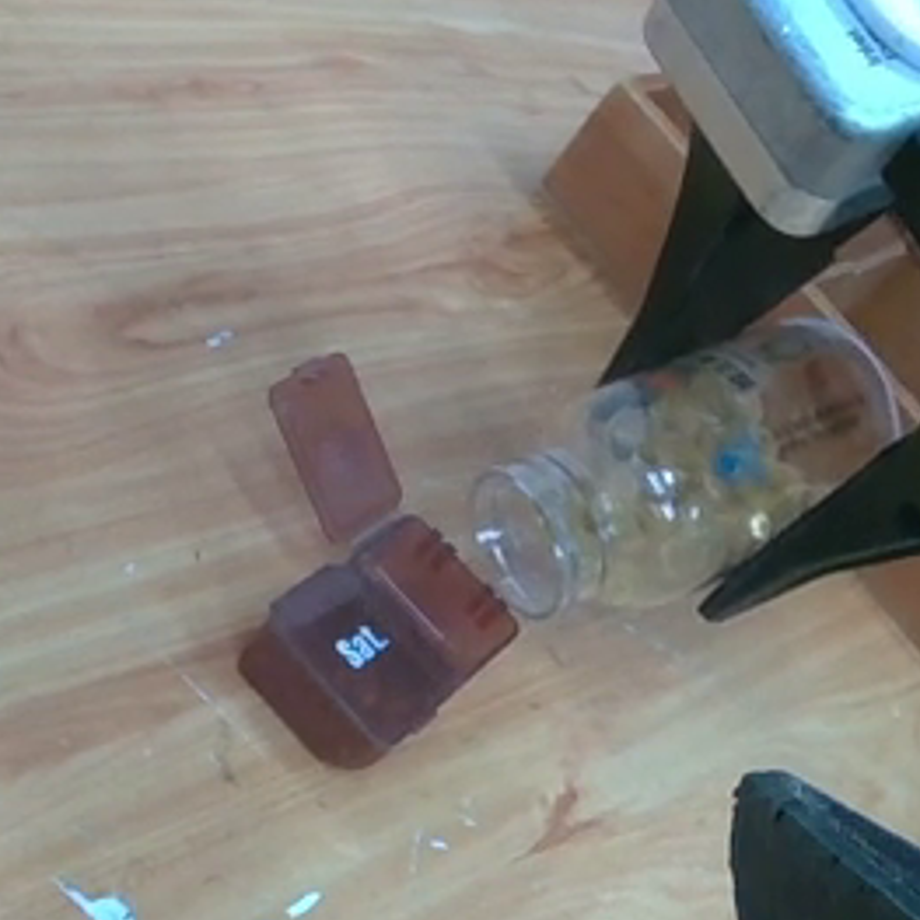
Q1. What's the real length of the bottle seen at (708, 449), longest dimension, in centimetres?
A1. 10cm

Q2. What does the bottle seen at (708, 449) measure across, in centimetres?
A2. 5cm

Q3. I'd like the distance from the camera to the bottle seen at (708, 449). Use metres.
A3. 0.29m

